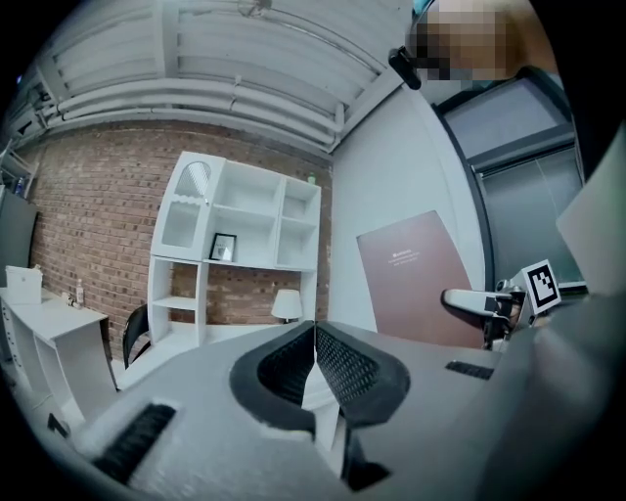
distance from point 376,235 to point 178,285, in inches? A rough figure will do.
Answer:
Approximately 48 inches.
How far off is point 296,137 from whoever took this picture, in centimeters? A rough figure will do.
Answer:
Approximately 125 centimeters.
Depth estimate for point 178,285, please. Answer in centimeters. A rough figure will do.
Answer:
Approximately 80 centimeters.
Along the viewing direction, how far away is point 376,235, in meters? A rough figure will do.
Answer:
Approximately 0.27 meters.
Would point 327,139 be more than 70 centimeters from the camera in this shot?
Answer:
Yes.
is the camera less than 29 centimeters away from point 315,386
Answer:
No.
